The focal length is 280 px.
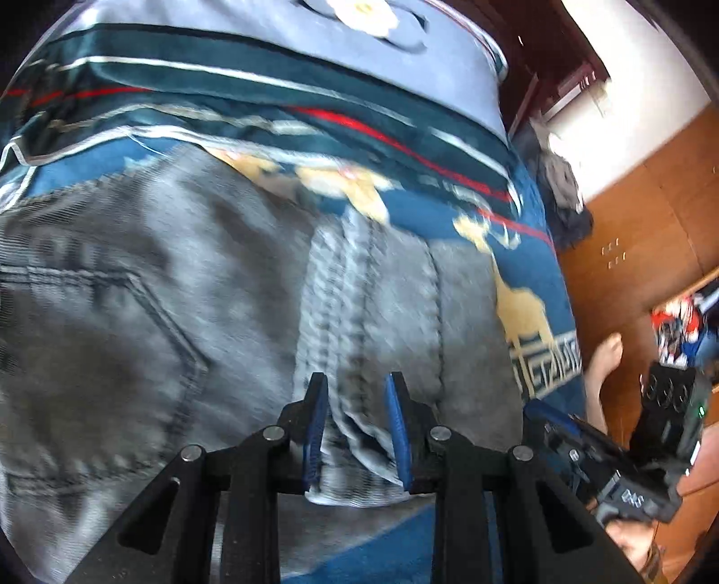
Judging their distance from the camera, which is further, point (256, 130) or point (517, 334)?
point (517, 334)

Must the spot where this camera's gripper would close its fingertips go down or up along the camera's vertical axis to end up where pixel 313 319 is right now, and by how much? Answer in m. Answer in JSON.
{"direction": "up", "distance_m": 0.029}

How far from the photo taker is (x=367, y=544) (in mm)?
118

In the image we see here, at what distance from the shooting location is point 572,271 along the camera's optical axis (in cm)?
113.4

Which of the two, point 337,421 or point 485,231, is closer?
point 337,421

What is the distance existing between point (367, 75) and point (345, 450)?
0.339 meters

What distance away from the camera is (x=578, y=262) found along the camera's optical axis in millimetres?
1100

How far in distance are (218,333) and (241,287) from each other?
2.6 cm

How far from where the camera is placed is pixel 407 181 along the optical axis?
261 mm

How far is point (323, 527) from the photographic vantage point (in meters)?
0.110

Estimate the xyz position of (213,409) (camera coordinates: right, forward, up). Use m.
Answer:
(-0.068, 0.115, -0.049)

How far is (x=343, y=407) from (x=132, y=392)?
0.107m

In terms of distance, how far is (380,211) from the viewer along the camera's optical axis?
0.739 feet

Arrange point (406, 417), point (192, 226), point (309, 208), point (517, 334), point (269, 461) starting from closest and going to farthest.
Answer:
point (269, 461), point (406, 417), point (192, 226), point (309, 208), point (517, 334)

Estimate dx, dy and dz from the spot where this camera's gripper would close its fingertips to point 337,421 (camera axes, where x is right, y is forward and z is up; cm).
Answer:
(-0.8, 0.2, -2.3)

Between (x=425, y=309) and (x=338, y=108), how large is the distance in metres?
0.220

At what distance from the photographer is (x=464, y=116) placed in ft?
0.857

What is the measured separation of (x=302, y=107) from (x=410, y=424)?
280 mm

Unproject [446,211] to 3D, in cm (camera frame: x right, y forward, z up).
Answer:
(9.9, 27.4, 10.5)

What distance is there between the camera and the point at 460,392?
17.0 centimetres

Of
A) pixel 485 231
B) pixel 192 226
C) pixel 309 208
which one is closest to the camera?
pixel 192 226

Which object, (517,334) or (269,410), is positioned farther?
(517,334)

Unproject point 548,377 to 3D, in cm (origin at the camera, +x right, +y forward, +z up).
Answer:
(23.6, 26.7, -8.3)

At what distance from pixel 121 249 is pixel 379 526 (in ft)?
0.685

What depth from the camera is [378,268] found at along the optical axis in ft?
0.579

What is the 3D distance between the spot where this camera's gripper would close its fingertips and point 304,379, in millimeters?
27

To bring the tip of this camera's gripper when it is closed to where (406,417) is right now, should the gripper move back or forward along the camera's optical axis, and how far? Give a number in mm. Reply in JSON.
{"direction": "back", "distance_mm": 39}
